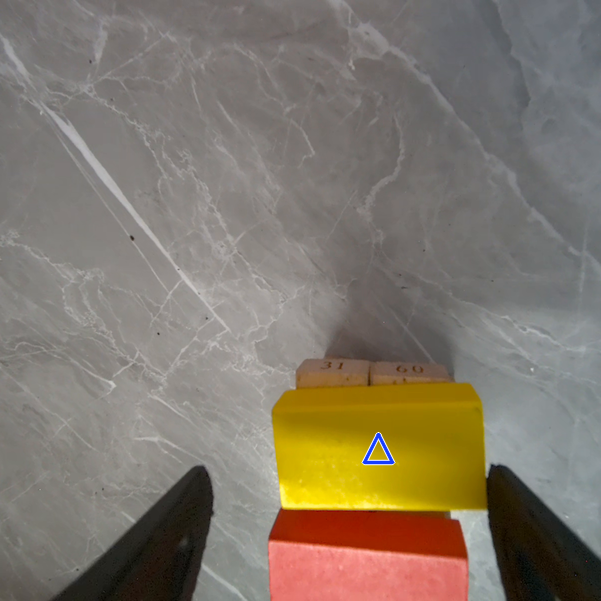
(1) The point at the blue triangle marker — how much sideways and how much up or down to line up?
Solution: right 1 centimetre, up 1 centimetre
